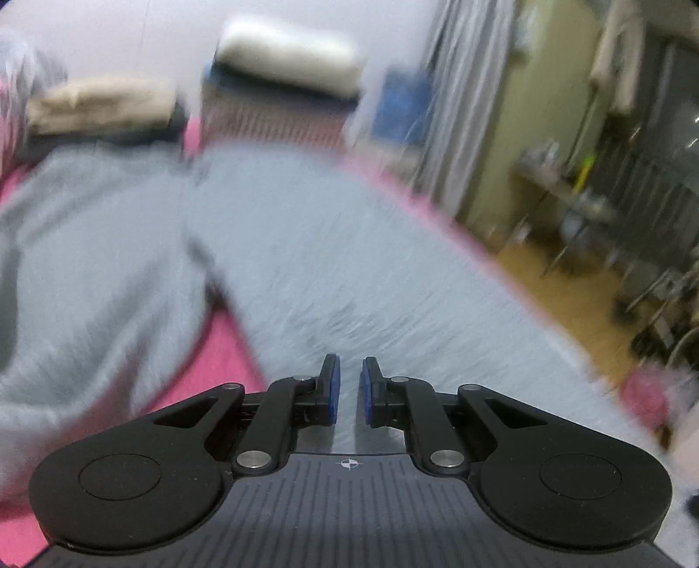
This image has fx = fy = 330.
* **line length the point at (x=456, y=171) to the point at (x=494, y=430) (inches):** 59.8
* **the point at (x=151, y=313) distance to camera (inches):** 6.5
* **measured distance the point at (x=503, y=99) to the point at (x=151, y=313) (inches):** 66.5
